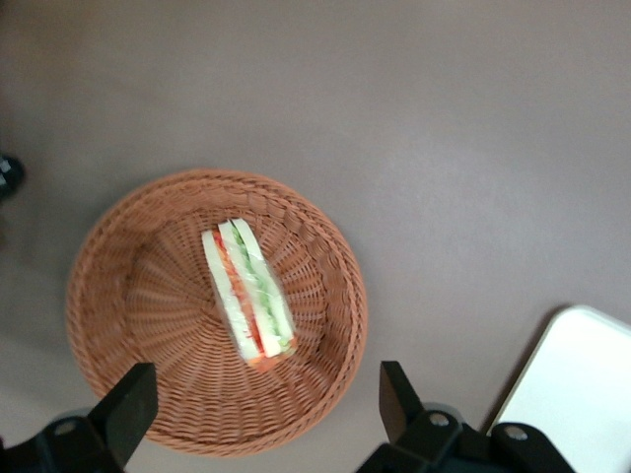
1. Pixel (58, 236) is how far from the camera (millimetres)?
Roughly 411 mm.
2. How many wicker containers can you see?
There is one wicker container.
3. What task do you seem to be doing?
Moving food into or out of a basket.
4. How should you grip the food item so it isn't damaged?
Gently, without squeezing it.
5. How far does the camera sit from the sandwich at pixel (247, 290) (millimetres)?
Estimated at 329 mm.
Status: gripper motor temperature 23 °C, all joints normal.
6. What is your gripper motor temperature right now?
My gripper motor is at 23 °C.
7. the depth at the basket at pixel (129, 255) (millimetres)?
396 mm.
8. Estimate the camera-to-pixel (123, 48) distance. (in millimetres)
Pixel (123, 48) sits about 390 mm away.
